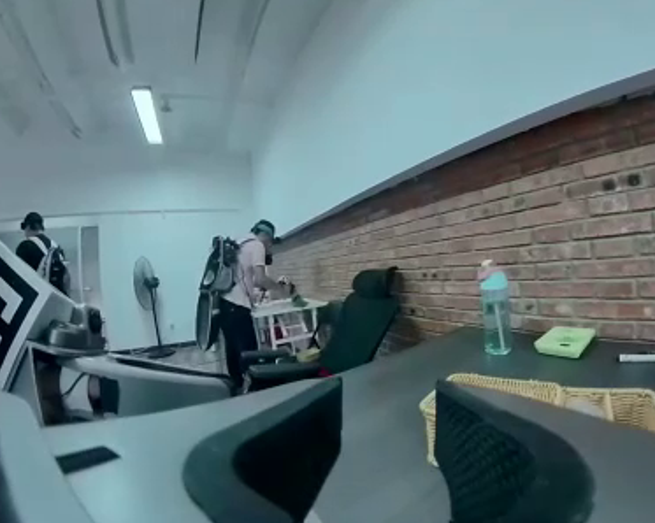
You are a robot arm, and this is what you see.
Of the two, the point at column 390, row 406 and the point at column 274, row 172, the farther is the point at column 274, row 172.
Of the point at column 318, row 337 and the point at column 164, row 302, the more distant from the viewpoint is the point at column 164, row 302.
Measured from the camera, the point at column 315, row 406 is 0.1 meters away.
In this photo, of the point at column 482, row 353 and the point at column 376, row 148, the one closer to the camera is the point at column 482, row 353.
